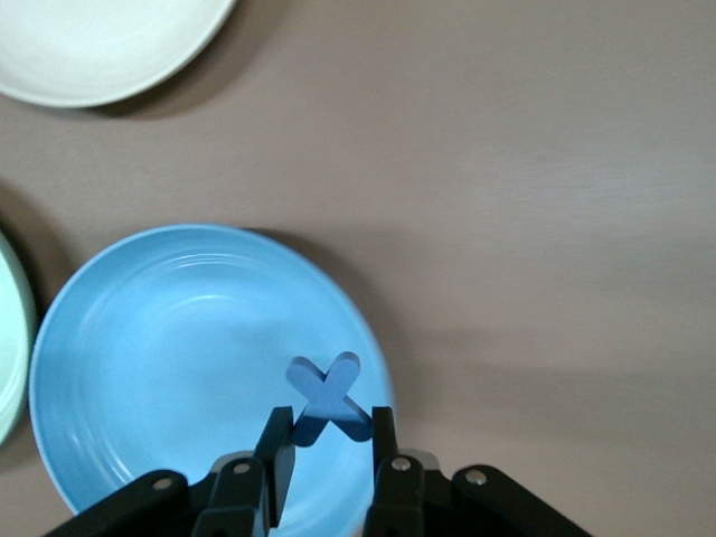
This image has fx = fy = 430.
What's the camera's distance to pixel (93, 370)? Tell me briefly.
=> The camera sees pixel (93, 370) at a depth of 0.262 m.
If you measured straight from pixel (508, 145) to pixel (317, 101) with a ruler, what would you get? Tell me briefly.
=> The direct distance between pixel (508, 145) and pixel (317, 101) works out to 0.107 m.
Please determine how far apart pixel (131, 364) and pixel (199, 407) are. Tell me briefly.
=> From pixel (131, 364) to pixel (199, 407) it is 0.050 m.
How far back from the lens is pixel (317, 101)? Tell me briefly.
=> The range from the camera to pixel (317, 101) is 0.240 m.
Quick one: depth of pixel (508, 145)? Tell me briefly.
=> The range from the camera to pixel (508, 145) is 0.231 m.
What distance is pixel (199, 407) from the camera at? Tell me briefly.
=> Pixel (199, 407) is at a depth of 0.261 m.
